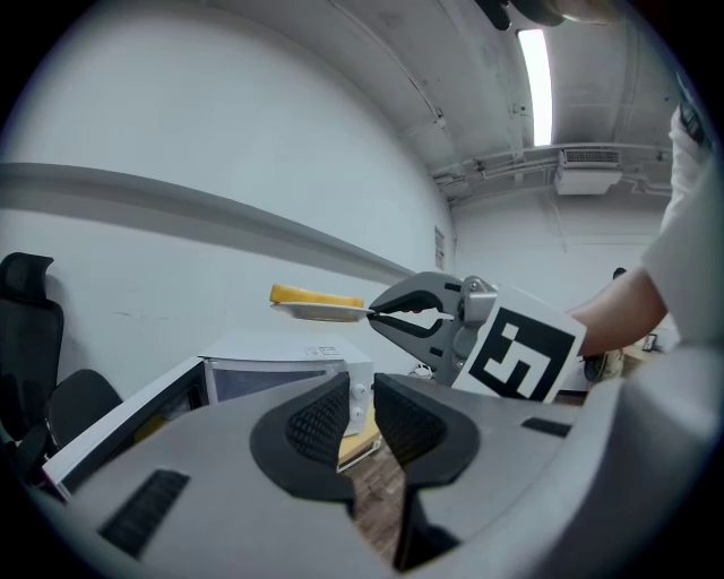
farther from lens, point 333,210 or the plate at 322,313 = Point 333,210
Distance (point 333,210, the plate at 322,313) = 0.915 m
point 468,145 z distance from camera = 1.665 m
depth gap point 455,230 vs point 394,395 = 2.741 m
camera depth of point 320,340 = 0.578 m
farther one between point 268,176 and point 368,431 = Point 268,176
